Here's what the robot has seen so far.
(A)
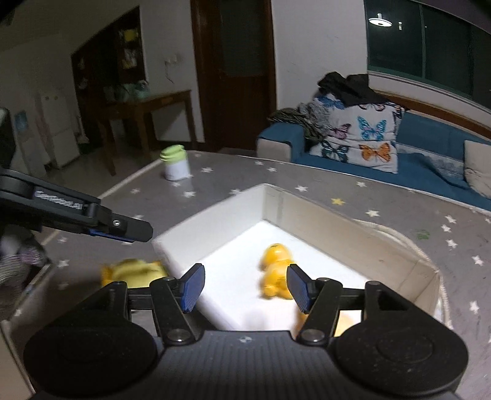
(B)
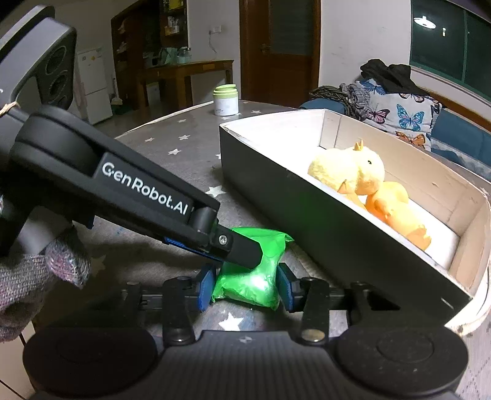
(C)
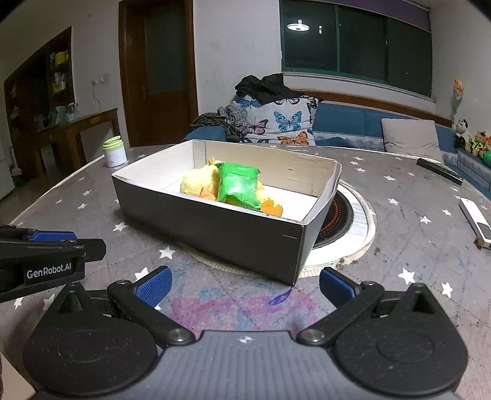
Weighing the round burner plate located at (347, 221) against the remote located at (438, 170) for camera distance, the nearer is the round burner plate.
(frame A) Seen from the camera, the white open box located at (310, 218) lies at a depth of 0.31 metres.
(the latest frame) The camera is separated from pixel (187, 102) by 2.09 metres.
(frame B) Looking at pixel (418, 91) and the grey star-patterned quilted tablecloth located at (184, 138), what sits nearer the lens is the grey star-patterned quilted tablecloth located at (184, 138).
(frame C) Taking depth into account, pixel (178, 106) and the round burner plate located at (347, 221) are 2.31 metres apart.
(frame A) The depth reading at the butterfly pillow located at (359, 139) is 1.32 metres.
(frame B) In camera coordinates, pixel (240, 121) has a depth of 0.26 metres.
